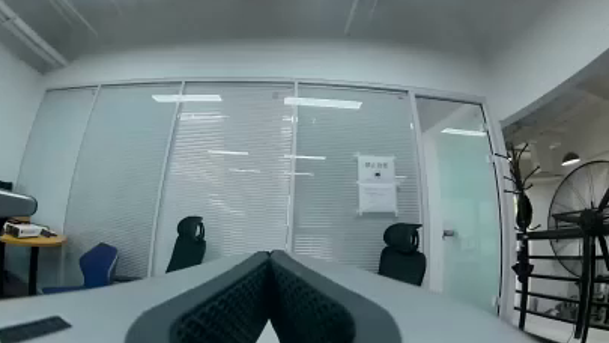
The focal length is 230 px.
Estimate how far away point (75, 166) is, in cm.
190.2
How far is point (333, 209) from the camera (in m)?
1.657
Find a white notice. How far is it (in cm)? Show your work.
Pixel: (376, 187)
Edges: (376, 156), (378, 212)
Span in the image = √((378 - 376)² + (212 - 156)²) = 56 px
Actual span ≈ 44.1 cm
Distance from the camera = focal length · actual span / span in the image = 230 · 44.1 / 56 = 181.1 cm
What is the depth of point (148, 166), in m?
1.850
